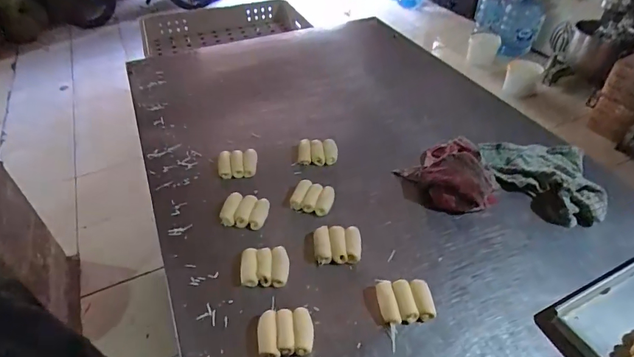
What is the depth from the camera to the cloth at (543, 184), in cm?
78.7
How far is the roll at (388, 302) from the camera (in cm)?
58.9
